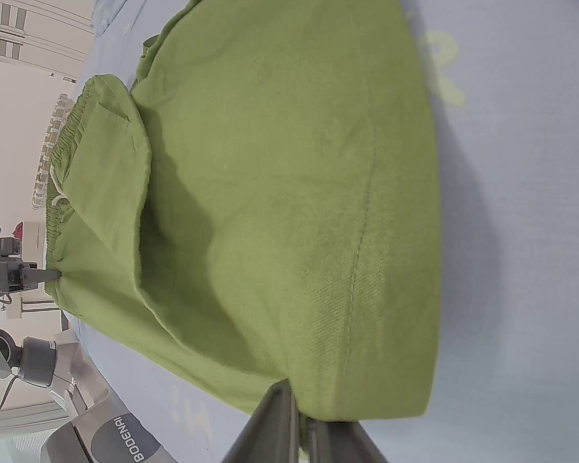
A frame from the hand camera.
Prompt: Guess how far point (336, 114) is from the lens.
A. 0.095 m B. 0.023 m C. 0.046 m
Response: A.

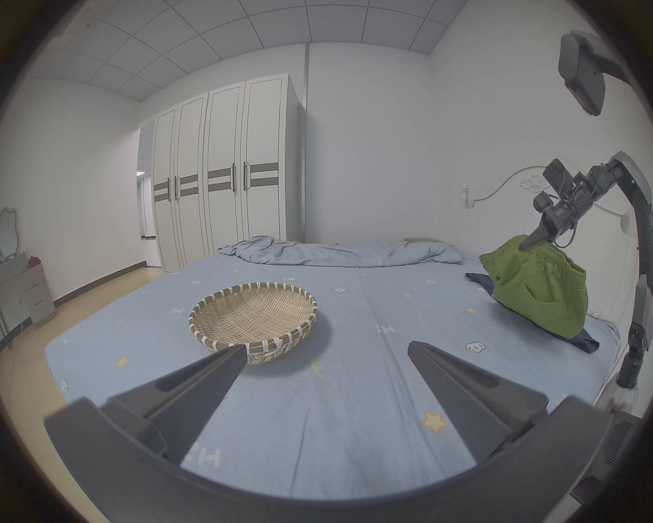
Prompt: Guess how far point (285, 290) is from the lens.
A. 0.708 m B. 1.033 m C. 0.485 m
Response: C.

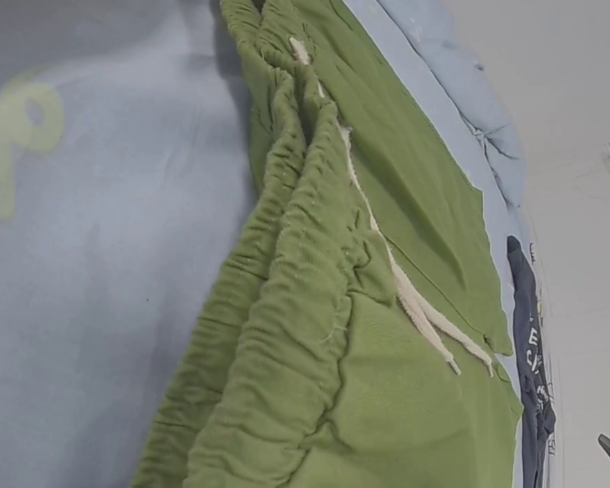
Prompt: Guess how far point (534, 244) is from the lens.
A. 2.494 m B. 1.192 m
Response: B.

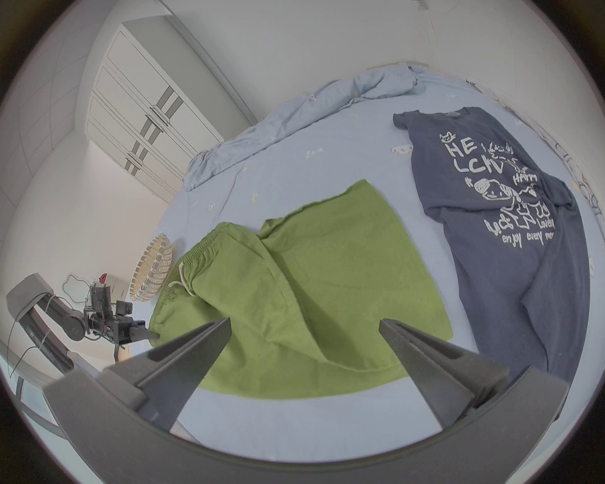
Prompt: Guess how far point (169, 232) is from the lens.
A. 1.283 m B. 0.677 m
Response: B.

